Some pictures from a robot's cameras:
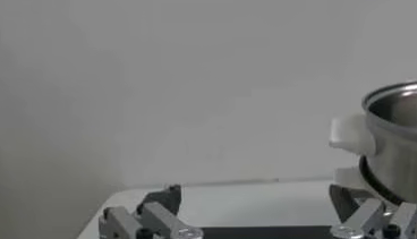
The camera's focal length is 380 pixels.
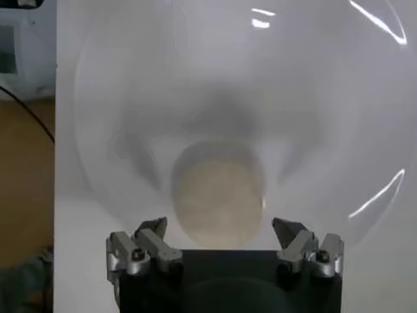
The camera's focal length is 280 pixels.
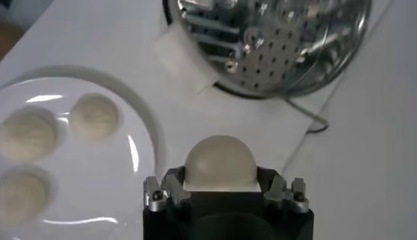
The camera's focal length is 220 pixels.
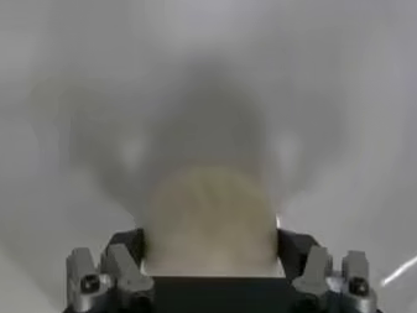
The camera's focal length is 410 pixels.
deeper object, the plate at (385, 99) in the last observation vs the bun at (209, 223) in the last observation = The plate.
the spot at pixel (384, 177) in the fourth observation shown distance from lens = 268 millimeters.
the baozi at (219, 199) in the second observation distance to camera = 263 millimeters.
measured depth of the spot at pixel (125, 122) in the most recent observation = 251 millimeters.
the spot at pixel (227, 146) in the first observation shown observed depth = 717 millimeters.
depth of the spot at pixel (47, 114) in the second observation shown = 990 millimeters.
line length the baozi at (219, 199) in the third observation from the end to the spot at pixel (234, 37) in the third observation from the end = 154 millimeters.
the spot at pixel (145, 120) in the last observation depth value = 253 millimeters.
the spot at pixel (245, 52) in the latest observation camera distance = 257 millimeters.
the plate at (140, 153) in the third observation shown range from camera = 440 millimeters.
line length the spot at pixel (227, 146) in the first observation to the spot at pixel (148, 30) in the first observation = 259 millimeters.
